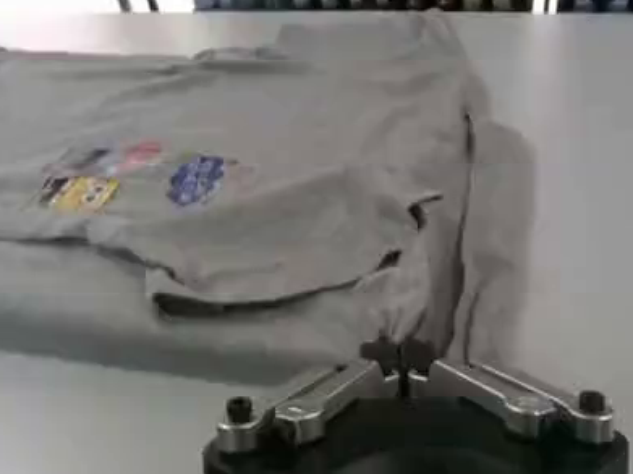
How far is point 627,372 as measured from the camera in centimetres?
21.9

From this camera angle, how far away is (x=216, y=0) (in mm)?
1480

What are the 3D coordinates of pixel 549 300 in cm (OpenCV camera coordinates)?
(11.7, 3.2, 25.6)

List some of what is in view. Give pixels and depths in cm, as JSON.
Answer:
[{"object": "shirt", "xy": [264, 157], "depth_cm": 37.6}]

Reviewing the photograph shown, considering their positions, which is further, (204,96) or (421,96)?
(204,96)

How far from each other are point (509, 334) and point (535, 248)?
0.063 m

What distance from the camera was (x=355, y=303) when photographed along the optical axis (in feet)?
0.805

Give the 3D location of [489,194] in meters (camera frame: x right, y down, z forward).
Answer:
(0.107, -0.026, 0.320)

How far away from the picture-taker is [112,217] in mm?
339

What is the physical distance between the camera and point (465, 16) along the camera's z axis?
1.829 feet

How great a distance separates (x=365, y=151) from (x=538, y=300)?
0.523 feet

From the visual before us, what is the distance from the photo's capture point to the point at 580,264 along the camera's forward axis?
0.270 metres

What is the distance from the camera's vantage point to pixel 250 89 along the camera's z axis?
1.542 feet

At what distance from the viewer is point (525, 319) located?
0.250m

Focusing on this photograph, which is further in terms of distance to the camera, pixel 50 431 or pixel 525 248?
pixel 525 248

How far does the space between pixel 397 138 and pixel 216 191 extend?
0.417 feet

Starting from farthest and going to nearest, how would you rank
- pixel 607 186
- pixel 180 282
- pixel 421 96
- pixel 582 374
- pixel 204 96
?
pixel 204 96 > pixel 421 96 > pixel 607 186 > pixel 180 282 > pixel 582 374

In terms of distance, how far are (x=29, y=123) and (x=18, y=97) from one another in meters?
0.065
